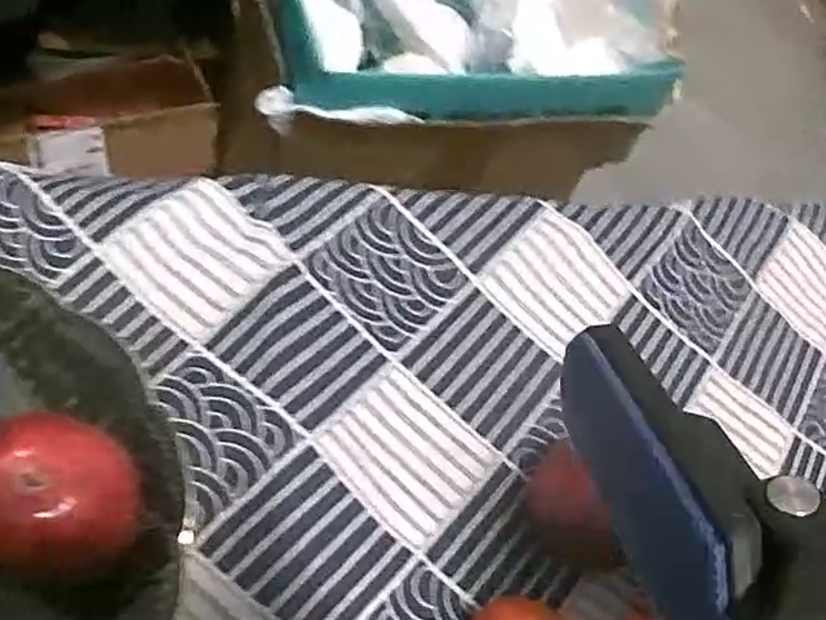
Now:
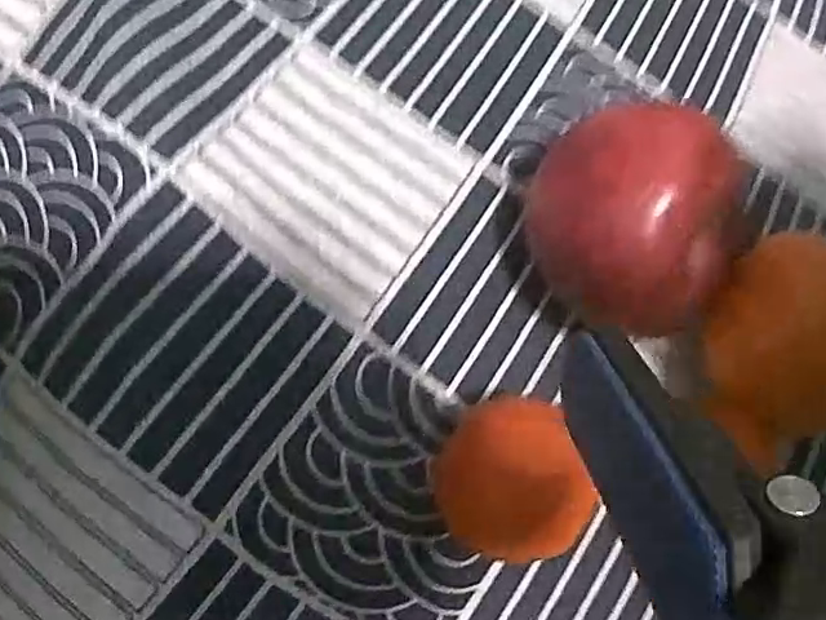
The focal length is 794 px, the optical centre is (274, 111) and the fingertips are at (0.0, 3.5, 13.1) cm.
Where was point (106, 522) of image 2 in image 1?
out of view
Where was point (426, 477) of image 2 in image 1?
out of view
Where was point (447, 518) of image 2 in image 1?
out of view
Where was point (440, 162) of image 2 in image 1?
[475, 452]
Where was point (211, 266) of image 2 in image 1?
[330, 502]
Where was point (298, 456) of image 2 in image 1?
out of view
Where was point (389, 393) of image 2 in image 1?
[432, 593]
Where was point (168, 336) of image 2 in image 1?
[302, 542]
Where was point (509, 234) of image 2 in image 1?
[515, 503]
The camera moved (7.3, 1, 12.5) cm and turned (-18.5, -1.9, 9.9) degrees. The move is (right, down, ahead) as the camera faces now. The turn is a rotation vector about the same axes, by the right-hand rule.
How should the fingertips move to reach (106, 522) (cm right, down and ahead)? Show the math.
Same point in image 1: out of view, so can't triangulate
Depth ≈ 18.3 cm
Right of the camera ≈ -4.4 cm
Down from the camera ≈ 10.7 cm
From the fingertips = (right, down, depth) - fingertips = (-4.4, 10.7, 18.3) - (0.0, 3.5, 13.1) = (-4.4, 7.2, 5.2) cm
Would the fingertips close on that exact spot? no
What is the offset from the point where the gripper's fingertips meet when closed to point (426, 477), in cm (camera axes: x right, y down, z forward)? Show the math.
Same point in image 1: out of view, so can't triangulate
Depth ≈ 20.4 cm
Right of the camera ≈ 4.3 cm
Down from the camera ≈ 10.3 cm
From the fingertips = (right, down, depth) - fingertips = (4.3, 10.3, 20.4) - (0.0, 3.5, 13.1) = (4.3, 6.8, 7.3) cm
Would the fingertips close on that exact spot? no
